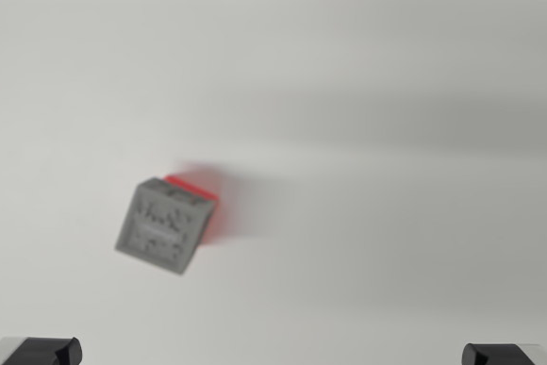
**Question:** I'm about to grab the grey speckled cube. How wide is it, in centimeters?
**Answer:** 6 cm

